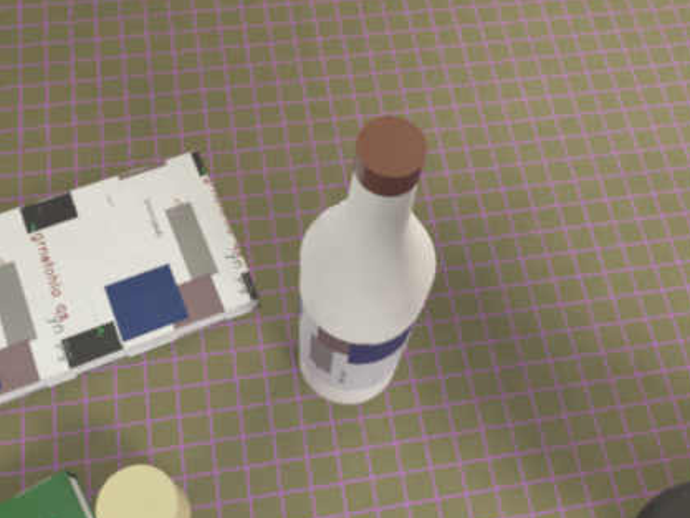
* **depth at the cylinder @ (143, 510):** 47.4cm.
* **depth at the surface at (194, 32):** 71.1cm.
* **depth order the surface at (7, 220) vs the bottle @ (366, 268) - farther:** The surface at (7, 220).
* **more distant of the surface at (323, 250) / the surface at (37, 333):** The surface at (37, 333).
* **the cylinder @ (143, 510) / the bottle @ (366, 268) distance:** 22.7cm.
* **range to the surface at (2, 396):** 55.0cm.
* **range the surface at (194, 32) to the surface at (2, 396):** 36.6cm.
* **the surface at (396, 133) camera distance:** 31.9cm.
